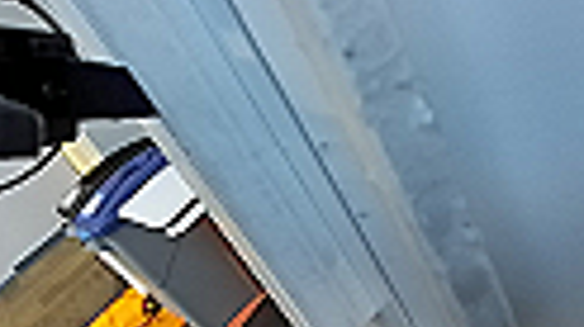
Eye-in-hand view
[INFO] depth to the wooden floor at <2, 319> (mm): 2482
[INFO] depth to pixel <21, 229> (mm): 1833
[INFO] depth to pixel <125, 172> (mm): 1435
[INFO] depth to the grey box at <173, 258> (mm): 1381
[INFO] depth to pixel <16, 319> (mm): 2405
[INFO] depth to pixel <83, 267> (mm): 2544
